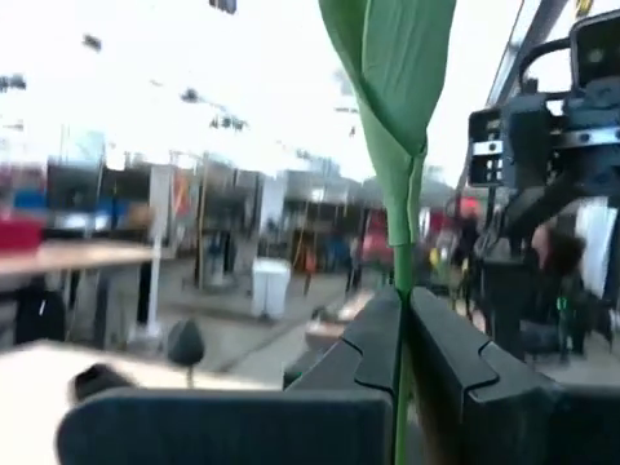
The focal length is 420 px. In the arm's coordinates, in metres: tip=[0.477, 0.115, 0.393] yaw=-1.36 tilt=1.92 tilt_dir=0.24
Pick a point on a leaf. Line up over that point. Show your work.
Leaf: pixel (390, 78)
Where the gripper would land: below the image
Error right in the image ≈ -0.009 m
Error up in the image ≈ -0.018 m, after correcting for the viewing angle (in raw pixels, the point is above the landing spot)
Image right, in the arm's axes = (cos(yaw), sin(yaw)) = (cos(-1.36), sin(-1.36)) = (0.209, -0.978)
Image up, in the arm's axes = (-sin(yaw), cos(yaw)) = (0.978, 0.209)
Move = error right × image right + error up × image up = -0.009 × (0.209, -0.978) + (-0.018) × (0.978, 0.209) = (-0.019, 0.005) m
Goal = tip + move = (0.477, 0.115) + (-0.019, 0.005) = (0.458, 0.120) m
Length of the move = √((-0.019)² + 0.005²) = 0.01965 m
Lined up already (within 0.02 m)? 0.01965 < 0.02, so yes
